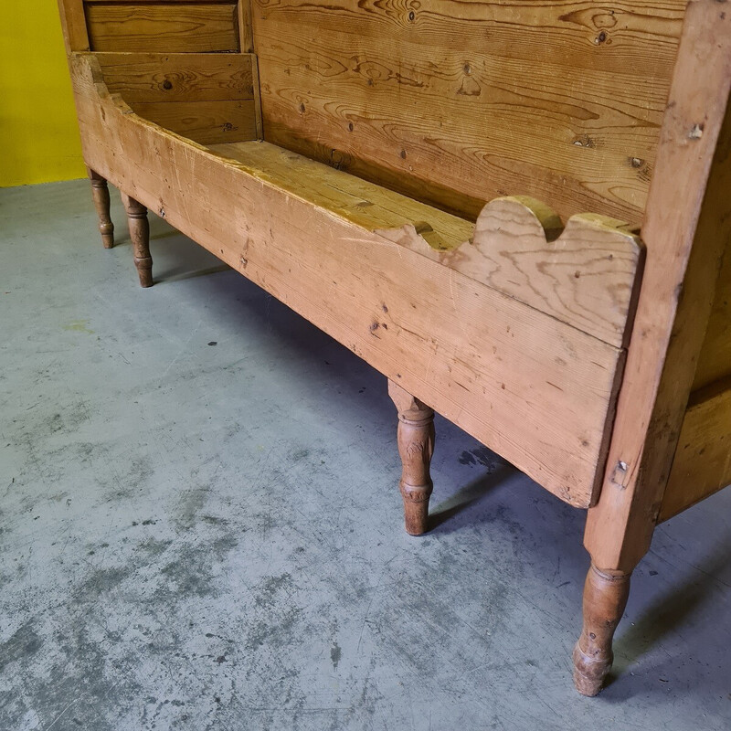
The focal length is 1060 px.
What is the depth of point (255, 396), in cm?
203.6
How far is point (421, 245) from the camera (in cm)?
137.8
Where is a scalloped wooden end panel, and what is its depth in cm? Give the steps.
Pixel: (546, 262)
Endpoints: (376, 231), (638, 288)
Span in the image = sqrt((638 - 376)^2 + (288 - 231)^2) = 268 px
Physical span ≈ 30.6 cm
Depth = focal length * physical span / span in the image = 1060 * 30.6 / 268 = 121.0 cm
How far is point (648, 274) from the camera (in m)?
1.131
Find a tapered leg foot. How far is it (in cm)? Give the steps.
Pixel: (414, 457)
Endpoints: (408, 393), (419, 534)
Span in the image = sqrt((419 - 408)^2 + (534 - 393)^2) = 141 px
Physical span ≈ 20.9 cm
Depth = focal length * physical span / span in the image = 1060 * 20.9 / 141 = 157.1 cm
